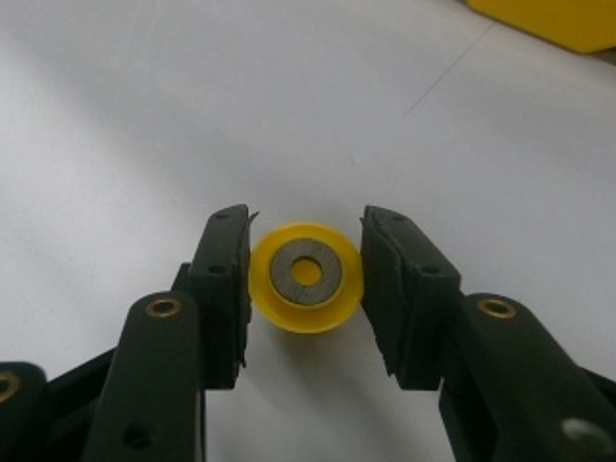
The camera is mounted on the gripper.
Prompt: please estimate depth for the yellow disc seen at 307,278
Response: The camera is 8.9 cm from the yellow disc seen at 307,278.

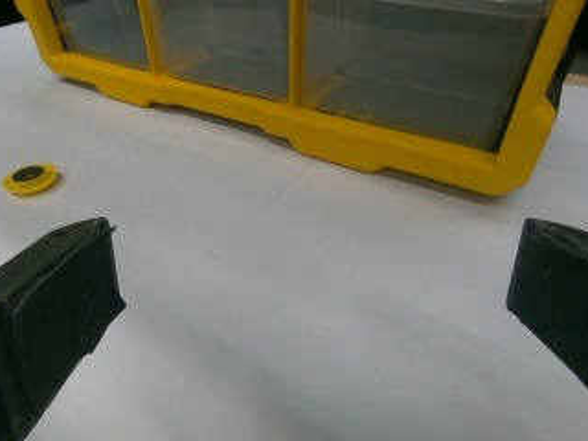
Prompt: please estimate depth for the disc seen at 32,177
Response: The camera is 22.4 cm from the disc seen at 32,177.

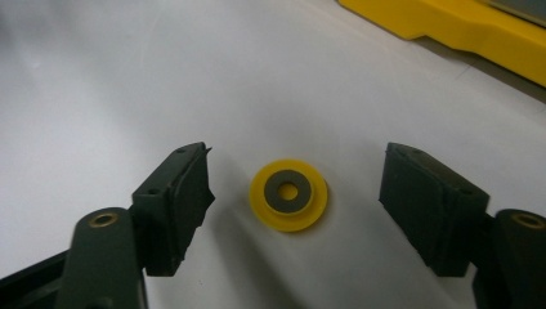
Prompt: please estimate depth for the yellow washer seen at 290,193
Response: The camera is 10.6 cm from the yellow washer seen at 290,193.

